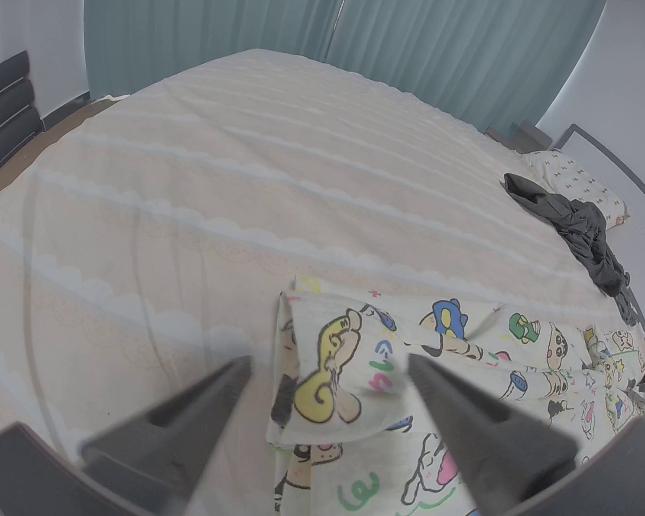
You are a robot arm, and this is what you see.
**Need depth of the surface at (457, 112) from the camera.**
About 1200 mm

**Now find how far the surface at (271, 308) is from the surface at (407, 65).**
About 1520 mm

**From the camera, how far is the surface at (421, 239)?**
About 210 mm

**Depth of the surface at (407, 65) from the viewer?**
About 985 mm

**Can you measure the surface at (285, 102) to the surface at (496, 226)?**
About 412 mm

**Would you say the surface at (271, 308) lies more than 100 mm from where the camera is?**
Yes

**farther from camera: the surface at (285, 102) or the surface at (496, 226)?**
The surface at (285, 102)

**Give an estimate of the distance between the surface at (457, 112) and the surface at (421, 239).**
About 1607 mm

